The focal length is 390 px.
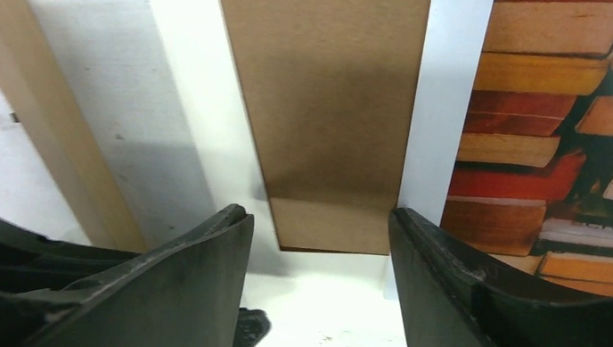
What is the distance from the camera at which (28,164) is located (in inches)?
7.73

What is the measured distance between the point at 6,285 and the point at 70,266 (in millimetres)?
20

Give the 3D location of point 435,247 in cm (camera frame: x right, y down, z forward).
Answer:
(3.3, 1.9, 9.6)

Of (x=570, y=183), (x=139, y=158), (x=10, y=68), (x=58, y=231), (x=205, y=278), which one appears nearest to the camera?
(x=205, y=278)

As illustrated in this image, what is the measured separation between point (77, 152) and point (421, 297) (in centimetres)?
15.1

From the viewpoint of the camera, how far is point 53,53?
15.5 cm

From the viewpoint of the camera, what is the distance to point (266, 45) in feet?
0.42

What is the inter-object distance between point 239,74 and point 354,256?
0.09 metres

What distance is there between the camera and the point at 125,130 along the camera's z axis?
0.17m

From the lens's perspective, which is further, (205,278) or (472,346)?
(205,278)

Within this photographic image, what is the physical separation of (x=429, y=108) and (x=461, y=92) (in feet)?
0.04

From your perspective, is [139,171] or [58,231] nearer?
[139,171]

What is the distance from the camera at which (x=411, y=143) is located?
133mm

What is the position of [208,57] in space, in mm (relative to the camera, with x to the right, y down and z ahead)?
(-35, -41, 137)

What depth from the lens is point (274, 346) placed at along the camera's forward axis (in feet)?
0.75

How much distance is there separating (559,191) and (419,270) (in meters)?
0.06

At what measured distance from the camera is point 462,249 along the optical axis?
95mm

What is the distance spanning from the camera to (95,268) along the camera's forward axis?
6.23 inches

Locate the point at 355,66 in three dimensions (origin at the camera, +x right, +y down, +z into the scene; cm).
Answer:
(1.6, -3.5, 12.4)

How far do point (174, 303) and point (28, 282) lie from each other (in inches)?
4.02

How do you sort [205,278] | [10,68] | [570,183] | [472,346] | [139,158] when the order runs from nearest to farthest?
[472,346] < [205,278] < [570,183] < [10,68] < [139,158]

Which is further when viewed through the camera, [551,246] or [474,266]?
[551,246]

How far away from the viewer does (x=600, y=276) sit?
142 millimetres
